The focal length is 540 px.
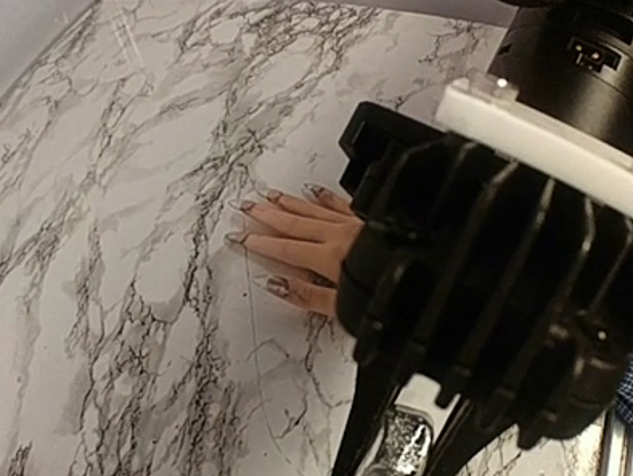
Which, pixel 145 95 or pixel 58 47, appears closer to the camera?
pixel 145 95

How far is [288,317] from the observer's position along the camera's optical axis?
379 millimetres

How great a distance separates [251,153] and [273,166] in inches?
1.14

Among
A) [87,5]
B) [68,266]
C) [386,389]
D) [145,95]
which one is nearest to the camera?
[386,389]

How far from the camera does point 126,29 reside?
25.50 inches

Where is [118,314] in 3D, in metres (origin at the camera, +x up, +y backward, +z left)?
(-0.056, -0.400, 0.155)

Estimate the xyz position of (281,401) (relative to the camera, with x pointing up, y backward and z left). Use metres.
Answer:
(-0.106, -0.344, 0.024)

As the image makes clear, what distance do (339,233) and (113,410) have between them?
20.5 centimetres

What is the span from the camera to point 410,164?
0.064 metres

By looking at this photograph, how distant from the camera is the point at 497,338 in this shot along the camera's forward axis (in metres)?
0.054

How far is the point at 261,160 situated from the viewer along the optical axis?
47.1cm

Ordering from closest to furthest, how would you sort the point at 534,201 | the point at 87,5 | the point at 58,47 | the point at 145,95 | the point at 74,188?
the point at 534,201, the point at 74,188, the point at 145,95, the point at 58,47, the point at 87,5

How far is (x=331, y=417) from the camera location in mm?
333

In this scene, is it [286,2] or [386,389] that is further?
[286,2]

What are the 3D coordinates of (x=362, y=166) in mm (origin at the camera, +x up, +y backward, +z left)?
(19, -140, -12)

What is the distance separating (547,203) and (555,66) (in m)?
0.091

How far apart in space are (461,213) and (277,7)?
63.3 centimetres

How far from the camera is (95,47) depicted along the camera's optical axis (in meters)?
0.637

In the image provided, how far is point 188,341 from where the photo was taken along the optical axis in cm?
37.9

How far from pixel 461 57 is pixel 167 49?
33.4 cm

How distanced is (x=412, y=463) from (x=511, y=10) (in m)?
0.598

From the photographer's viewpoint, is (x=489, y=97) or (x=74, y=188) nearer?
(x=489, y=97)

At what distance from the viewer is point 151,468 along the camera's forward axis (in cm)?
32.7
